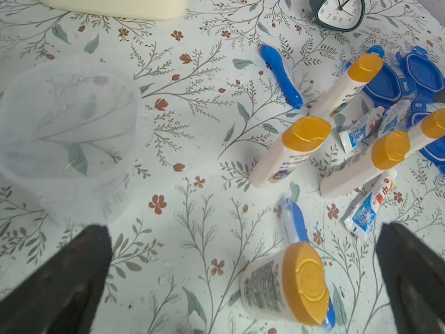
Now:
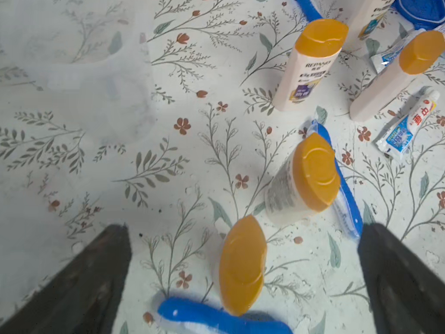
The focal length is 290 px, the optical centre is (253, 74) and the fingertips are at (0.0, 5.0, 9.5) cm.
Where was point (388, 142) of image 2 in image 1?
[354, 221]
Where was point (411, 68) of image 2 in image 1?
[381, 165]
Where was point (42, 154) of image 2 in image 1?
out of view
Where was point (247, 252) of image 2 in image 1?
out of view
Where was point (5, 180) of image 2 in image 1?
out of view
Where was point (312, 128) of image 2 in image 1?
[287, 207]
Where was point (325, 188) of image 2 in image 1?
[315, 304]
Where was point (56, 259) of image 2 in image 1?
out of view
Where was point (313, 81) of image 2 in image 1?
[293, 167]
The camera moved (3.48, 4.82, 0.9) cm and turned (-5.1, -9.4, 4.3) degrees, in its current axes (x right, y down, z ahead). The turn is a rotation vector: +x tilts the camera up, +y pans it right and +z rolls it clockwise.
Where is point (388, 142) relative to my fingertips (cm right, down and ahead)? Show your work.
Match in image 1: (354, 221)
Lens distortion: small, but non-square pixels can throw off triangulation
Depth by eye ≈ 30.7 cm
Right of the camera ≈ 14.4 cm
Down from the camera ≈ 6.8 cm
Offset = (right, down, depth) - fingertips = (14.4, 6.8, 30.7) - (0.0, 5.0, 9.5) = (14.4, 1.8, 21.2) cm
Would closing now pinch that exact spot? no
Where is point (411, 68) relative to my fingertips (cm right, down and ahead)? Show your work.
Match in image 1: (381, 165)
Lens distortion: small, but non-square pixels can throw off triangulation
Depth by eye ≈ 24.0 cm
Right of the camera = (x - centre x) * depth / focal length = (411 - 253) * 24.0 / 290 = 13.1 cm
Down from the camera = (y - centre y) * depth / focal length = (68 - 74) * 24.0 / 290 = -0.5 cm
Offset = (right, down, depth) - fingertips = (13.1, -0.5, 24.0) - (0.0, 5.0, 9.5) = (13.1, -5.5, 14.5) cm
Would closing now pinch that exact spot? no
